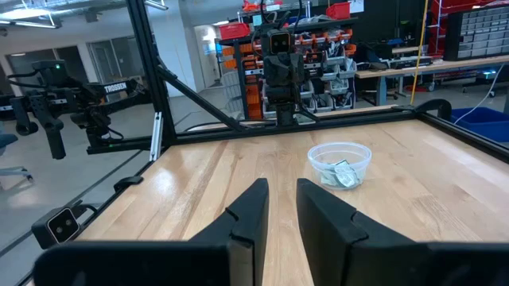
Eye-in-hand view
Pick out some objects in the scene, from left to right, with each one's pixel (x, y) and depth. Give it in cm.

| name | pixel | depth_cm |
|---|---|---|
| red plastic bin | [231, 30] | 226.1 |
| clear plastic bowl | [337, 165] | 42.4 |
| crumpled plastic packet | [340, 175] | 42.0 |
| wooden workbench | [422, 183] | 42.3 |
| wooden workbench | [441, 66] | 202.6 |
| blue plastic bin | [493, 125] | 225.5 |

